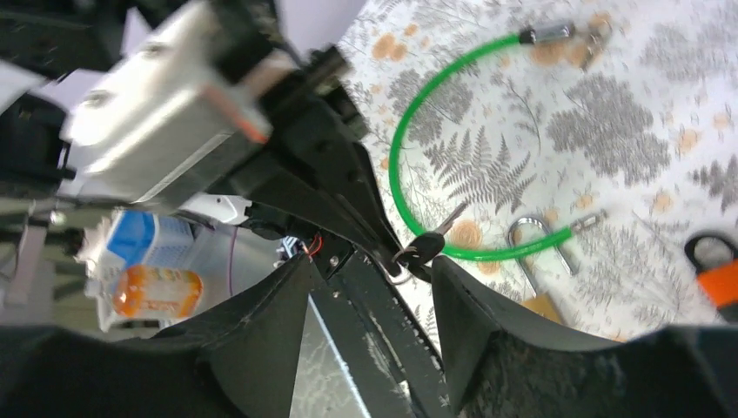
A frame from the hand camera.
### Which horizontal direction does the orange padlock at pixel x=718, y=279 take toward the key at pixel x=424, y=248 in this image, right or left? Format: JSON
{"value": "left"}

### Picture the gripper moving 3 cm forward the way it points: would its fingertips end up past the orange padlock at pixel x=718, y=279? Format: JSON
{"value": false}

